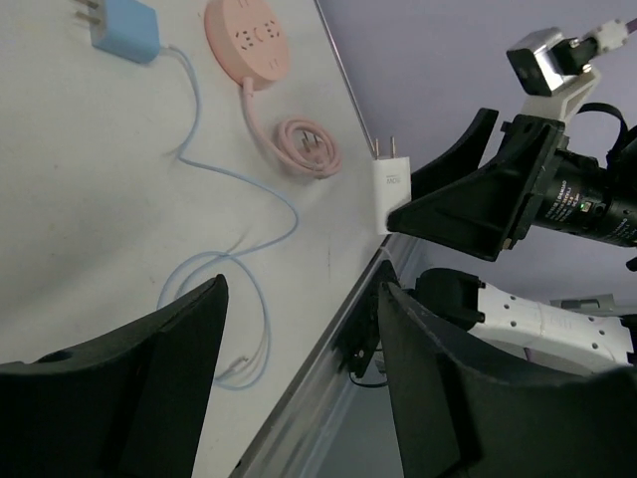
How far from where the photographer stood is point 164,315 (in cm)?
10.4

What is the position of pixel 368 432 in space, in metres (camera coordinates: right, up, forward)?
(0.071, -0.263, 0.532)

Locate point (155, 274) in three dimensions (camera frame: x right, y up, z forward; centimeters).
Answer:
(-12.8, -2.6, 30.9)

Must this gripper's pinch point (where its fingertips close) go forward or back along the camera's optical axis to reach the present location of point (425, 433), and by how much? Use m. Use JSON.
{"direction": "back", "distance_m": 0.064}

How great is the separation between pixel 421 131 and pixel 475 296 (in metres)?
0.345

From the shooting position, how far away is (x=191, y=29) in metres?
0.379

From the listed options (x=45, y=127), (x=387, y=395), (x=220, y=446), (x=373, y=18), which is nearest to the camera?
(x=45, y=127)

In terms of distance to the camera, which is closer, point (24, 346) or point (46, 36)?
point (24, 346)

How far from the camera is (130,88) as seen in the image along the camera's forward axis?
0.316 meters

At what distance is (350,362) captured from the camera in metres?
0.509

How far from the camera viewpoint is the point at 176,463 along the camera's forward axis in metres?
0.101

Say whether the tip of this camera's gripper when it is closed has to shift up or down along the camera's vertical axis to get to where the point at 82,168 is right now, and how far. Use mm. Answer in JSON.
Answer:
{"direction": "up", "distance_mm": 69}

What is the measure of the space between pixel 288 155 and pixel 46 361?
1.339 ft

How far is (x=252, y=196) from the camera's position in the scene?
41.5cm

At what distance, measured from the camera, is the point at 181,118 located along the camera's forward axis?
353 mm

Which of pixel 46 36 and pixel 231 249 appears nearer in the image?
pixel 46 36

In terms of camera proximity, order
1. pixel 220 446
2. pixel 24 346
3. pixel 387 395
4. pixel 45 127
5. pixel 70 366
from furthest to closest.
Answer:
pixel 387 395 > pixel 220 446 > pixel 45 127 > pixel 24 346 > pixel 70 366

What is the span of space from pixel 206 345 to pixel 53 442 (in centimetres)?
6.8

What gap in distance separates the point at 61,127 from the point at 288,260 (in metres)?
0.252

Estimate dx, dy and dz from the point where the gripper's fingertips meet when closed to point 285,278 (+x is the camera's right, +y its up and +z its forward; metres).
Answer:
(-0.030, -0.023, 0.289)

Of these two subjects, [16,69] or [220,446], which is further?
[220,446]

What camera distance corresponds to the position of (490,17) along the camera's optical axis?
57.0 cm

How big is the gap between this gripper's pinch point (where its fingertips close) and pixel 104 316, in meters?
0.193

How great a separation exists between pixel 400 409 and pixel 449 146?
65.7 centimetres

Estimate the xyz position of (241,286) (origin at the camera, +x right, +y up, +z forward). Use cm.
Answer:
(-7.4, -4.4, 38.2)

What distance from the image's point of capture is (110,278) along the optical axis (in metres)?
0.280

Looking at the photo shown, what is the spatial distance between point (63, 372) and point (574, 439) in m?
0.068
